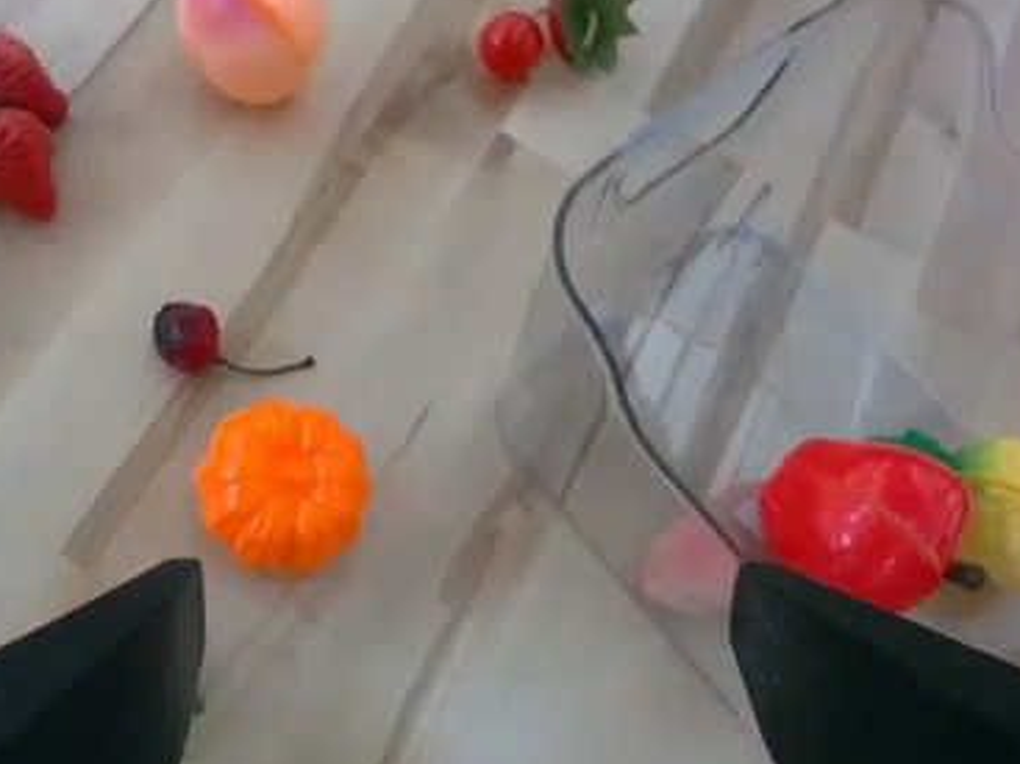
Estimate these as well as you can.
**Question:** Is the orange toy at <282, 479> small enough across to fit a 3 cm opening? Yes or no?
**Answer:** no

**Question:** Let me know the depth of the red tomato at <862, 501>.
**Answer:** 26.8 cm

